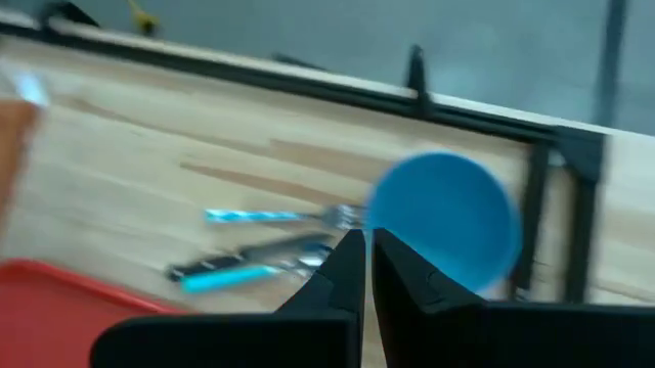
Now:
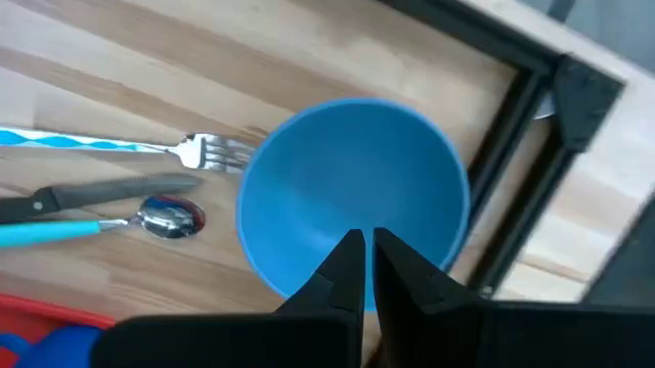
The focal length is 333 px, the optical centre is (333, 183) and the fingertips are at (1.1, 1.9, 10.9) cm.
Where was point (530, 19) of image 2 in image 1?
[521, 114]
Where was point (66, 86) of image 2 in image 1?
[260, 187]
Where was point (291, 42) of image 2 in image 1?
[380, 148]
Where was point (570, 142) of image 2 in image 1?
[587, 177]
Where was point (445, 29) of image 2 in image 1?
[471, 127]
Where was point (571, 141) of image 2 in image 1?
[587, 176]
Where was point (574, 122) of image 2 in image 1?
[582, 163]
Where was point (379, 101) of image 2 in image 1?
[438, 153]
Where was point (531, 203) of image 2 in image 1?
[581, 232]
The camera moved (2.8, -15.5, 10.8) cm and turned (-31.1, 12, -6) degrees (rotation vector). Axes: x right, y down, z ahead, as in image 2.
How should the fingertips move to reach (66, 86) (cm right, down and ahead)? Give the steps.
Match in image 1: (260, 187)
Lens distortion: small
Corrected for the turn = (260, 187) rotated by (31.1, -12, 6) degrees = (171, -36)
Shift in y = -36 - 86 = -122 px
Pixels from centre = -36 - 183 = -219 px
Depth = (focal length * move down - pixels from centre * move ahead) / shift = (333 * (-15.5) - (-219) * 10.8) / (-122) = (-5161.5 - (-2365.2)) / (-122) = -2796.3 / (-122) = 22.9 cm
Right of the camera ~ -18.7 cm
Down from the camera ~ -6.8 cm
From the fingertips = (right, down, depth) - fingertips = (-18.7, -6.8, 22.9) - (1.1, 1.9, 10.9) = (-19.8, -8.7, 12.0) cm
Would the fingertips close on that exact spot? no
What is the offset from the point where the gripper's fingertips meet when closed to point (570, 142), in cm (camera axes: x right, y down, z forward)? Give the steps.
Match in image 1: (587, 177)
Lens distortion: small
Corrected for the turn = (587, 177) rotated by (31.1, -12, 6) degrees = (525, 15)
Shift in y = 15 - 142 = -127 px
Pixels from centre = 15 - 183 = -168 px
Depth = (focal length * move down - pixels from centre * move ahead) / shift = (333 * (-15.5) - (-168) * 10.8) / (-127) = (-5161.5 - (-1814.4)) / (-127) = -3347.1 / (-127) = 26.4 cm
Right of the camera ~ 19.1 cm
Down from the camera ~ -3.3 cm
From the fingertips = (right, down, depth) - fingertips = (19.1, -3.3, 26.4) - (1.1, 1.9, 10.9) = (18.0, -5.2, 15.5) cm
Would the fingertips close on that exact spot? no
